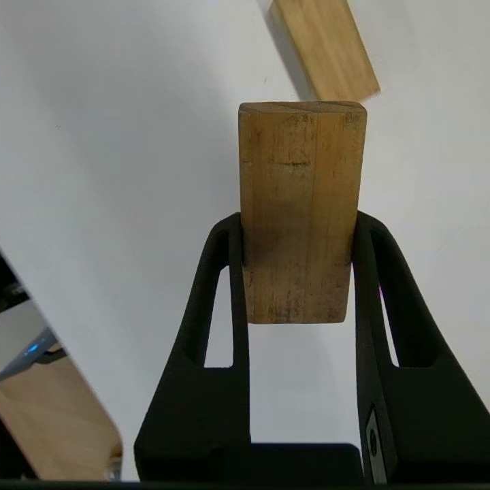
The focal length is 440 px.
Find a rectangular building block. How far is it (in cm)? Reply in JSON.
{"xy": [301, 203], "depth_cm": 11.4}
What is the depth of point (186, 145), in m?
0.259
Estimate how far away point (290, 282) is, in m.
0.125
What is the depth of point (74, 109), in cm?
24.7
